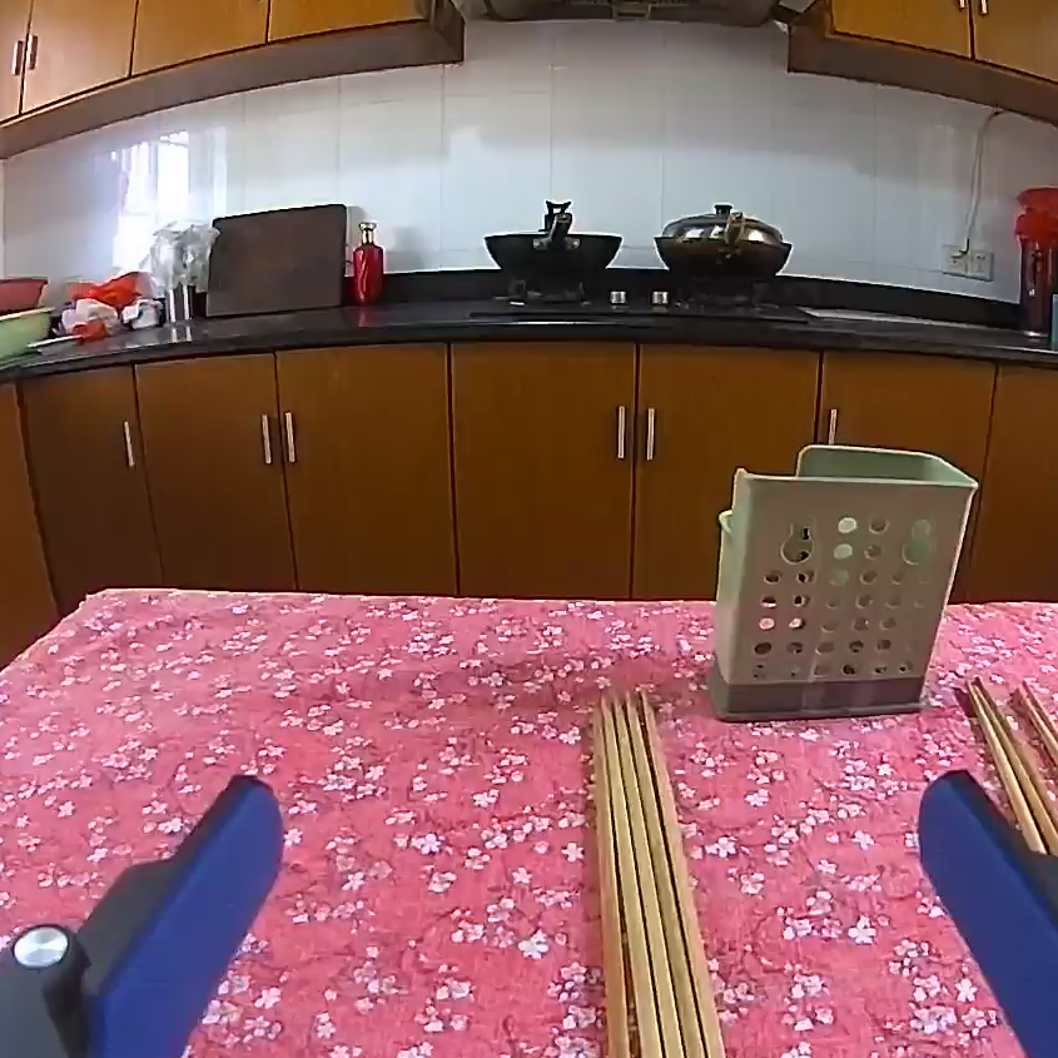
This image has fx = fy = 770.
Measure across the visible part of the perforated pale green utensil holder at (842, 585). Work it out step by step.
Physical span ≈ 15.0 cm
Edges: (834, 715), (851, 448)
Span in pixels = sqrt((851 - 834)^2 + (715 - 448)^2) = 268 px
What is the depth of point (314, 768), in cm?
35.3
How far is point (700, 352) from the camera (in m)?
1.447
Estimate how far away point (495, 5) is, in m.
1.513
